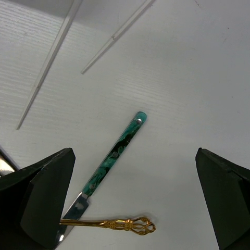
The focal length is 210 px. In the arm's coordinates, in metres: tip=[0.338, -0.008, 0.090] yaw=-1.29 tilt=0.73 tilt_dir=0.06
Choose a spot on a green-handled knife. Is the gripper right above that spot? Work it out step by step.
Green-handled knife: pixel (115, 152)
Spot straight below the gripper: (120, 131)
Gap right in the image ≈ -0.006 m
Gap up in the image ≈ -0.023 m
Image right, in the arm's axes = (cos(yaw), sin(yaw)) = (cos(-1.29), sin(-1.29)) = (0.277, -0.961)
Image up, in the arm's axes = (-sin(yaw), cos(yaw)) = (0.961, 0.277)
Move = gap right × image right + gap up × image up = -0.006 × (0.277, -0.961) + (-0.023) × (0.961, 0.277) = (-0.024, -0.001) m
New position = tip + move = (0.338, -0.008) + (-0.024, -0.001) = (0.314, -0.009) m
Length of the move = √((-0.024)² + (-0.001)²) = 0.024 m
Lined up (within 0.02 m)? 0.024 ≥ 0.02, so no
